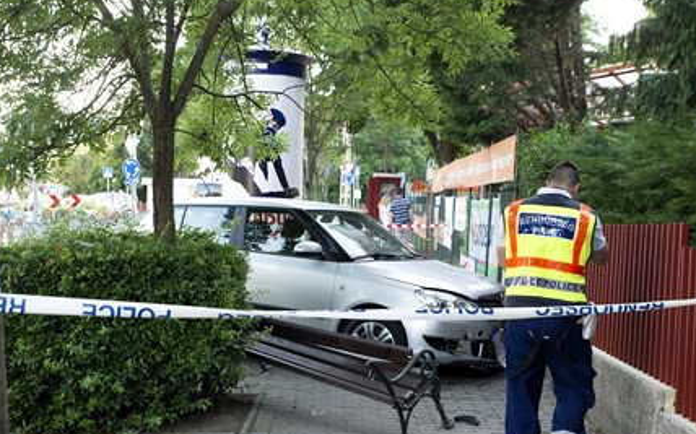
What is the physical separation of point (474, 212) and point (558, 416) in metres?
7.83

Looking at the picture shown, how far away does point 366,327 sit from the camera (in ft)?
27.2

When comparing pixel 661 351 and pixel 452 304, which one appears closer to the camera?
pixel 661 351

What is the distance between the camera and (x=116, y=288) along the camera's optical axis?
19.9 ft

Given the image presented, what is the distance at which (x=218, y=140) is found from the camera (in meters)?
8.45

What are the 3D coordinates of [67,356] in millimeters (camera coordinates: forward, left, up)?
(5948, 1909, -953)

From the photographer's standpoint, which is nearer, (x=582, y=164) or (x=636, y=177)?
(x=636, y=177)

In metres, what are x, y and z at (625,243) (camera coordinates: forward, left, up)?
(6.63, -2.13, -0.20)

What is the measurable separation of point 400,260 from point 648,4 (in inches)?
140

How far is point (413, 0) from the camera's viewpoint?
314 inches

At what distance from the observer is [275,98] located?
9.25m

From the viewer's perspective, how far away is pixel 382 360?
6.78 metres

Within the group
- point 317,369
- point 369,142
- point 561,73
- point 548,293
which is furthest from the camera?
point 369,142

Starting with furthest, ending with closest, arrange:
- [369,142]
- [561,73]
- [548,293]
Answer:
[369,142]
[561,73]
[548,293]

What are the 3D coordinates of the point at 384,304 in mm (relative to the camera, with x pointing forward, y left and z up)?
(8239, -348, -834)

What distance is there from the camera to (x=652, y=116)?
8.95 meters

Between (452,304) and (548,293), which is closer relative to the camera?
(548,293)

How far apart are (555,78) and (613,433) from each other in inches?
505

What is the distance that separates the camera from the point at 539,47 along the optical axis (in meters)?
17.3

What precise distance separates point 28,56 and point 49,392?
102 inches

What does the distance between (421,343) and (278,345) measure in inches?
60.2

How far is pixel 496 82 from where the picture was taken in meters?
16.8

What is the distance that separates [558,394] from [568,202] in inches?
46.8
